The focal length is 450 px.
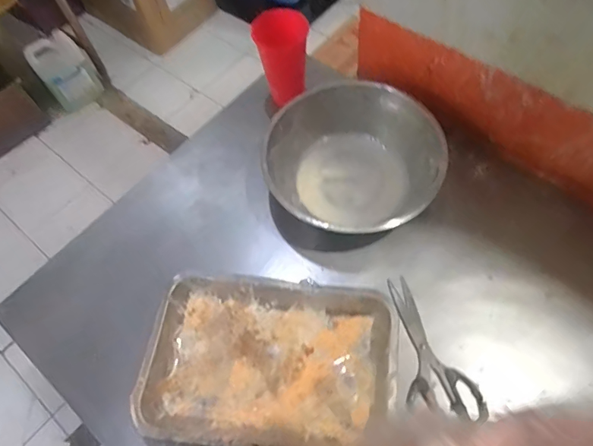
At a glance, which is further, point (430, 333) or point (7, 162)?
point (7, 162)

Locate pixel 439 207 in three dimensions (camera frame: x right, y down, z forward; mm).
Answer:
(222, -24, 695)

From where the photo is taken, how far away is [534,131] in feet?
2.038

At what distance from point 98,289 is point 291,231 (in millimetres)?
309

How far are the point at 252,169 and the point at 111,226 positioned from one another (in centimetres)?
23.7

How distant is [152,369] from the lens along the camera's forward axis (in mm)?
552

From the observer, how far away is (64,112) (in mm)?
1955

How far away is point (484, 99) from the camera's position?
63.9cm

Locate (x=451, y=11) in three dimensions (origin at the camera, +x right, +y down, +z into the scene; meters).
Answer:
(0.199, -0.271, 0.573)

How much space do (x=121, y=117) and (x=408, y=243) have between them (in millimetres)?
1742

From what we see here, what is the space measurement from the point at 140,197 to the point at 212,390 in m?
0.328

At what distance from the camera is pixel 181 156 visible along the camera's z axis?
744 mm

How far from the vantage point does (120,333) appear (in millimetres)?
704

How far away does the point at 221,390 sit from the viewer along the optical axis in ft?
1.845

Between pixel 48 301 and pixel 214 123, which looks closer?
pixel 48 301

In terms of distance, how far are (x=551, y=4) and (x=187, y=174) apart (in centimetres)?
53.8

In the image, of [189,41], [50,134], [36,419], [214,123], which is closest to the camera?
[214,123]

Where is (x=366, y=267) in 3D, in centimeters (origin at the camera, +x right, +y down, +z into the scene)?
(9.8, 6.3, 63.1)

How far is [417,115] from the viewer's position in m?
0.635

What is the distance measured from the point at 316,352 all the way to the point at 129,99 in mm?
1808

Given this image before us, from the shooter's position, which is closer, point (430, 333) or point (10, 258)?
point (430, 333)

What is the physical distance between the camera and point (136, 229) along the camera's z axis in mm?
697

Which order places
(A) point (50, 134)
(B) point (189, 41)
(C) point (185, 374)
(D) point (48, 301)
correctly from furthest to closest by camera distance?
(B) point (189, 41)
(A) point (50, 134)
(D) point (48, 301)
(C) point (185, 374)
